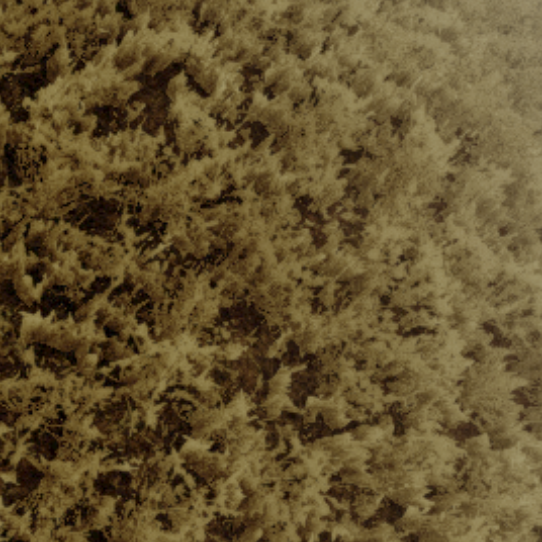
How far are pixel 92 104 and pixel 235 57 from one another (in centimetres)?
166

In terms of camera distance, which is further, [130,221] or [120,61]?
[120,61]

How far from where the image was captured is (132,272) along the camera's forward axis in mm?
3776

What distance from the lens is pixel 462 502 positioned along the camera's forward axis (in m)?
4.91

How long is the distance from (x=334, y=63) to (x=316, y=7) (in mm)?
545

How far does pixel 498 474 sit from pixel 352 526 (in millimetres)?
1469

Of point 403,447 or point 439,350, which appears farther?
point 439,350

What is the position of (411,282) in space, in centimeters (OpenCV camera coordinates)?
(108, 7, 526)

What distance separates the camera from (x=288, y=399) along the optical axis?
429 cm

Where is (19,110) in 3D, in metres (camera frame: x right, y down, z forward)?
(-1.74, -1.11, 4.23)

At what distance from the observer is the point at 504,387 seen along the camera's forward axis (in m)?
5.15

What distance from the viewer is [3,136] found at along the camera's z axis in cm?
388

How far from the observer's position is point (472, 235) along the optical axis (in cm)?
536

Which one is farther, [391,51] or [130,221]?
[391,51]

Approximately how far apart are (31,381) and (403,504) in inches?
112

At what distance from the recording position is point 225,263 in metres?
4.45

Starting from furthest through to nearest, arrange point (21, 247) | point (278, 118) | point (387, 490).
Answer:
1. point (278, 118)
2. point (387, 490)
3. point (21, 247)

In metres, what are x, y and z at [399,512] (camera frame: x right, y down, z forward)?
(0.86, 1.67, 4.74)

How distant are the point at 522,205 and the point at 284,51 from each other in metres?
2.76

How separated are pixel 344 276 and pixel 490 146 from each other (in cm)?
244

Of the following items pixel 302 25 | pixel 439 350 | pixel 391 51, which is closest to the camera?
pixel 439 350

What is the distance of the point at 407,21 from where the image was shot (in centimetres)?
684

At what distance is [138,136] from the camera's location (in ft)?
14.0
